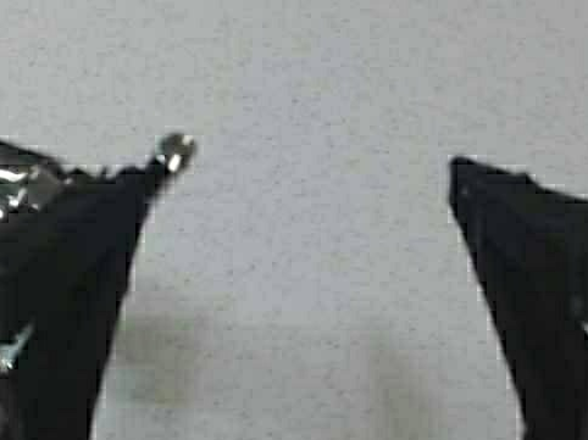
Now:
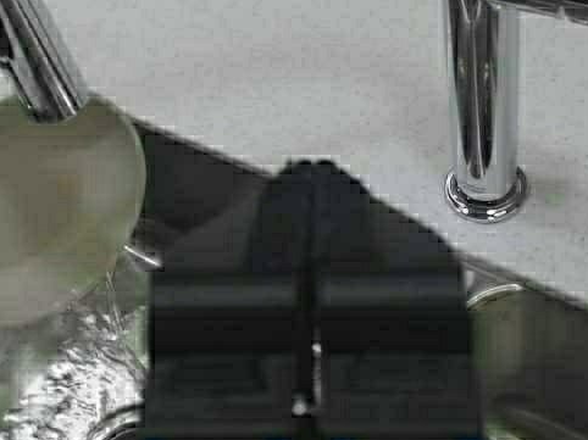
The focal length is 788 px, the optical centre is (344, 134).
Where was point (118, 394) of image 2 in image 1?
out of view
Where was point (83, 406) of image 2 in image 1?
out of view
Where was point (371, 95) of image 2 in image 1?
out of view
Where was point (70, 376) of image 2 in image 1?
out of view
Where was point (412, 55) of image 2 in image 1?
out of view
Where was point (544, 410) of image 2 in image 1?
out of view
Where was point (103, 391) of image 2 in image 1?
out of view
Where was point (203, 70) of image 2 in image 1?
out of view
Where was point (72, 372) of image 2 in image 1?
out of view
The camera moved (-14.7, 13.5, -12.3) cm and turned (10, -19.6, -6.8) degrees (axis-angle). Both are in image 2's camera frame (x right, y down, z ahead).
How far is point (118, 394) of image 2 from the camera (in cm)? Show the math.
Match in image 1: out of view, so can't triangulate
Estimated depth ≈ 61.2 cm
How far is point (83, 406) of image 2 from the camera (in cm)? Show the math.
Match in image 1: out of view, so can't triangulate
Estimated depth ≈ 60.8 cm
